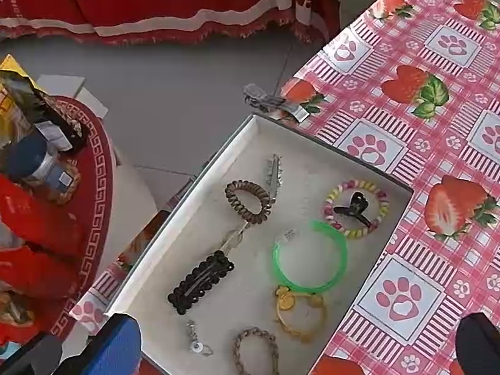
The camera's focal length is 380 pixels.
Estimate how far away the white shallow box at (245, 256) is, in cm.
40.7
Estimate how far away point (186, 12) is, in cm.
109.0
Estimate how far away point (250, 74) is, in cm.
119.8
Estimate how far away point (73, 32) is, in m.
1.242
